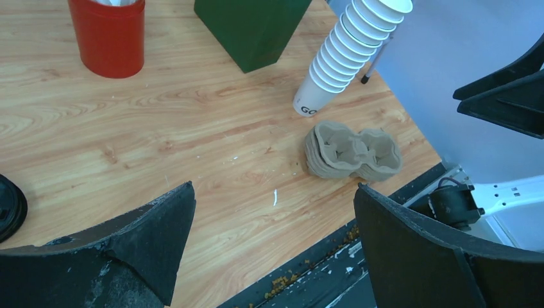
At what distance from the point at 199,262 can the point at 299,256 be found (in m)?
0.177

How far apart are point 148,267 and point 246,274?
0.382m

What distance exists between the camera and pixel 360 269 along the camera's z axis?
53.1 cm

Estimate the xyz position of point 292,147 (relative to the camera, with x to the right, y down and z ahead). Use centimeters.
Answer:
(3.3, -2.0, 60.3)

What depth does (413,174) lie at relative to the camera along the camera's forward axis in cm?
72.4

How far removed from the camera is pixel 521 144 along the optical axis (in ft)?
2.263

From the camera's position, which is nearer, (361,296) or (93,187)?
(93,187)

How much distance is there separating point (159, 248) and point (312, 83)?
0.519 meters

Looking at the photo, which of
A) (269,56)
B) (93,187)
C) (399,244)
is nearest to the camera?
(399,244)

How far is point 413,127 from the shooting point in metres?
0.823

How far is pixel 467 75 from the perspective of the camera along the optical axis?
0.727 m

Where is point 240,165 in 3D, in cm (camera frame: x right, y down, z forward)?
(-7.0, 1.6, 53.2)

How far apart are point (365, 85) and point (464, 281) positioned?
0.823 meters

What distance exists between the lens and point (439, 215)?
541 millimetres

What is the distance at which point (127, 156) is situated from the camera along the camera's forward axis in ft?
1.492

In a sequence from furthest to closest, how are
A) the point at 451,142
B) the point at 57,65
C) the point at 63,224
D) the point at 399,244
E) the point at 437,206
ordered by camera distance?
1. the point at 451,142
2. the point at 437,206
3. the point at 57,65
4. the point at 63,224
5. the point at 399,244

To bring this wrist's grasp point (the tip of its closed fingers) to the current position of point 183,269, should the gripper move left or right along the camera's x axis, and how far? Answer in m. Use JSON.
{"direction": "left", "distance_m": 0.139}

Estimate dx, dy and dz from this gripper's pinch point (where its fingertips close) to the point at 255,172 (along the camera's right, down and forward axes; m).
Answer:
(-0.040, 0.013, 0.388)

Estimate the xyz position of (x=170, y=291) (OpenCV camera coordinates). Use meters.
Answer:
(-0.045, 0.057, 0.116)

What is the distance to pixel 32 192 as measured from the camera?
0.381 m

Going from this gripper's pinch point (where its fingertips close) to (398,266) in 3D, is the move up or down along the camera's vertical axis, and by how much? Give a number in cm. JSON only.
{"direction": "down", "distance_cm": 2.1}

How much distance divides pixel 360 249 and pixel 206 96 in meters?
0.441

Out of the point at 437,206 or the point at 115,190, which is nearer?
the point at 115,190

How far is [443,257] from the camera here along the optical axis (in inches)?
2.80

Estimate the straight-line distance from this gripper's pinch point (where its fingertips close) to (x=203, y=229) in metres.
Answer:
0.339

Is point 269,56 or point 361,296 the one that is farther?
point 269,56

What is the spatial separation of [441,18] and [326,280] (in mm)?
729
